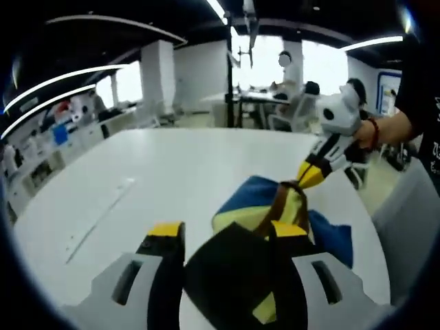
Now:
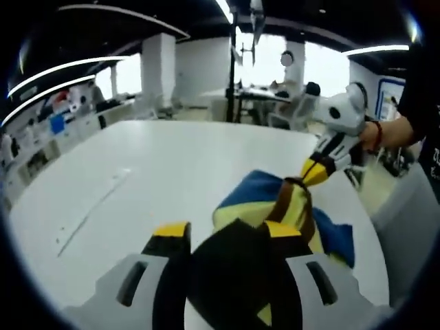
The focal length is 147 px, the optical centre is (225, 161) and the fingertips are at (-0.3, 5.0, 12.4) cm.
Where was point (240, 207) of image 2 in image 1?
[238, 212]
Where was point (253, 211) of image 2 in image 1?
[249, 215]
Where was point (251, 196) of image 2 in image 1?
[249, 202]
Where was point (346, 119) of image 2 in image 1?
[340, 120]
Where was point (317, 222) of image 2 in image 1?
[312, 224]
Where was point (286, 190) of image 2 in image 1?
[281, 194]
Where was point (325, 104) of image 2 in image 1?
[320, 105]
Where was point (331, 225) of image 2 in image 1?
[328, 227]
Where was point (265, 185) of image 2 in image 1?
[262, 190]
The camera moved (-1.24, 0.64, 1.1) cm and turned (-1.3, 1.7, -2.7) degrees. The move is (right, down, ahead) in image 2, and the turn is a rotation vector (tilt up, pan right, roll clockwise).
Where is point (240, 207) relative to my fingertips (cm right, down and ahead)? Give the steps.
Same point in image 1: (238, 212)
Lens distortion: small
With the camera's turn undone = (238, 212) rotated by (1.3, -1.7, 2.7) degrees = (231, 209)
Disparity in x = 231 − 240 = -9 px, too small to triangulate
Estimated depth ≈ 17.5 cm
Right of the camera ≈ 1.9 cm
Down from the camera ≈ 5.8 cm
Offset = (right, down, depth) − fingertips = (1.9, 5.8, 17.5) − (-0.3, 5.0, 12.4) = (2.2, 0.8, 5.1) cm
Between the fingers? no
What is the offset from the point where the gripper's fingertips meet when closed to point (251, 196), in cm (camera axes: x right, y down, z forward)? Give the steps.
Same point in image 1: (249, 202)
Lens distortion: small
With the camera's turn undone = (249, 202) rotated by (1.3, -1.7, 2.7) degrees = (243, 199)
Disparity in x = 243 − 251 = -8 px, too small to triangulate
Estimated depth ≈ 19.0 cm
Right of the camera ≈ 3.6 cm
Down from the camera ≈ 4.7 cm
Offset = (right, down, depth) − fingertips = (3.6, 4.7, 19.0) − (-0.3, 5.0, 12.4) = (3.9, -0.3, 6.6) cm
Between the fingers? no
